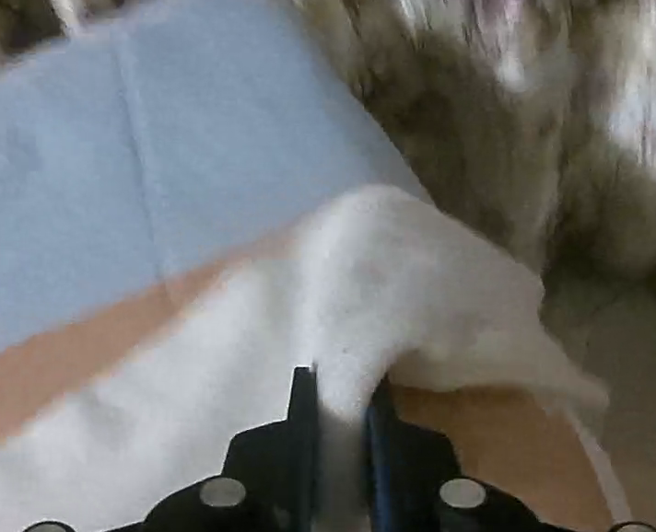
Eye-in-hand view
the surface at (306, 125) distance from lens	22.4 cm.
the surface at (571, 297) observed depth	81.8 cm.
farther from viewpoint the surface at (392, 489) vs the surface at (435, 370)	The surface at (435, 370).
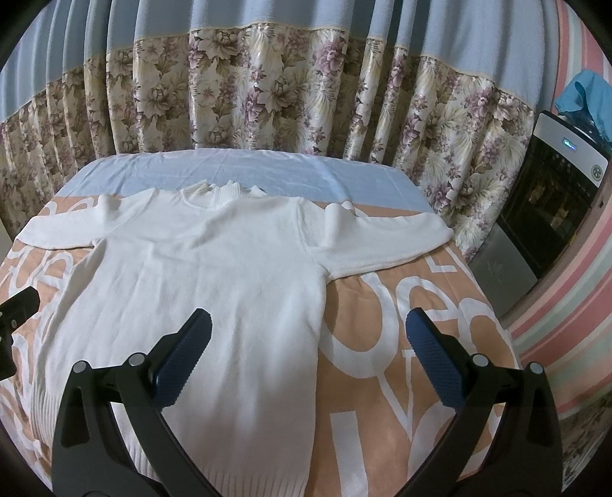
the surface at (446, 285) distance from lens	33.3 cm.
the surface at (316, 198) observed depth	46.6 cm.
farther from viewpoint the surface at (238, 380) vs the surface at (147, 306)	The surface at (147, 306).
